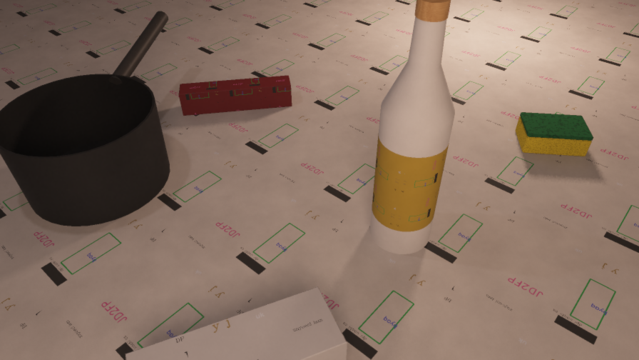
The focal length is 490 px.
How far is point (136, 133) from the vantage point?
60.8 cm

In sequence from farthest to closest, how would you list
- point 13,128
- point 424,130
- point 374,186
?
point 13,128 > point 374,186 > point 424,130

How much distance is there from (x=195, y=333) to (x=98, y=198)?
271mm

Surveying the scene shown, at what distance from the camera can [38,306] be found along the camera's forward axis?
54.5 cm

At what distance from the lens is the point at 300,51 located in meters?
1.018

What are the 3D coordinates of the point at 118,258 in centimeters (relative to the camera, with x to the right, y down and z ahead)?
(-24.5, 9.6, 59.6)

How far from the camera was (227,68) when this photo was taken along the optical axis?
0.963m

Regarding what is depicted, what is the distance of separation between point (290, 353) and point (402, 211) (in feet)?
0.694

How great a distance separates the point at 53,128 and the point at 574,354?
0.736 meters

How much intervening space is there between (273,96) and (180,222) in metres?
0.298

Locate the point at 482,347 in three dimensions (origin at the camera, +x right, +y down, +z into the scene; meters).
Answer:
(0.168, 0.173, 0.504)

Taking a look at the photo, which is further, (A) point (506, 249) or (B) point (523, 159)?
(B) point (523, 159)

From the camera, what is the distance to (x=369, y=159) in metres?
0.742

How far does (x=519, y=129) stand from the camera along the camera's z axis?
77.2cm

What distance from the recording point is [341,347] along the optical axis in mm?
430

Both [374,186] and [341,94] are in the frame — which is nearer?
[374,186]

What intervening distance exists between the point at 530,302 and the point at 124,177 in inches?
20.05

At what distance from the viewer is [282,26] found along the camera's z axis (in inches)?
43.88

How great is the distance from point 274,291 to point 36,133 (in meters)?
0.428

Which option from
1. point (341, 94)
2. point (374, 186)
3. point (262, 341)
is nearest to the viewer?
point (262, 341)

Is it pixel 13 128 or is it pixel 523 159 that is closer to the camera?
pixel 13 128

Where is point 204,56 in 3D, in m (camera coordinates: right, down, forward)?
(-0.237, -0.255, 1.006)

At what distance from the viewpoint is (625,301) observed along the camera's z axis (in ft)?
1.792
